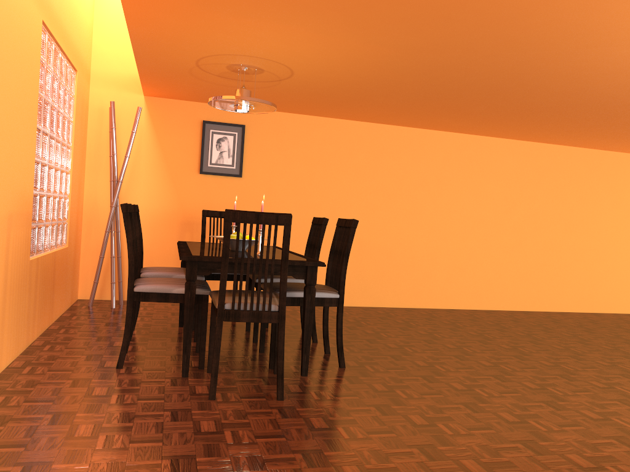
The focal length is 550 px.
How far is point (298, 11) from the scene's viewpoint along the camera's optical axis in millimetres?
2458

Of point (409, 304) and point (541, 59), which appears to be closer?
point (541, 59)

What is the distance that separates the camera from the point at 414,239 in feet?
17.1

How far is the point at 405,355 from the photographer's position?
3297 millimetres

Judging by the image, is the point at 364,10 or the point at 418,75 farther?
the point at 418,75

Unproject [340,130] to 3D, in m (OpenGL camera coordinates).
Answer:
(0.23, 0.96, -4.98)

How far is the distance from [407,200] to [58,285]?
3081mm

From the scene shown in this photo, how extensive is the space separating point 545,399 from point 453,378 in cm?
45

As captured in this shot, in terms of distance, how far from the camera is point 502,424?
87.7 inches

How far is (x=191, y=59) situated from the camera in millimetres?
3351

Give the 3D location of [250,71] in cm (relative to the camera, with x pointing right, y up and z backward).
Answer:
(-42, 107, -354)

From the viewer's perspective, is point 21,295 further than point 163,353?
No

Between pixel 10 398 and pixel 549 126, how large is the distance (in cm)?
435

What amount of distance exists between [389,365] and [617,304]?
3983mm

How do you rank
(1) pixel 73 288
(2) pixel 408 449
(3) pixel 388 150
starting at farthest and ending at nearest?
(3) pixel 388 150
(1) pixel 73 288
(2) pixel 408 449

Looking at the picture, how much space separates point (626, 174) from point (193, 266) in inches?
202

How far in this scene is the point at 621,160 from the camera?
5.77 metres

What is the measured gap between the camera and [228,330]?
365cm

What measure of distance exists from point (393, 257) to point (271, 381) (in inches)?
110

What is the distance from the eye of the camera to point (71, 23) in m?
3.53

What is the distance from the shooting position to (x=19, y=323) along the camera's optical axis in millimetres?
2714

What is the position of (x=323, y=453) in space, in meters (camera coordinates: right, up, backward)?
(0.03, -0.73, -1.83)

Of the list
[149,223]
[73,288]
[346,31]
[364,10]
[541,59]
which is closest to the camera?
[364,10]
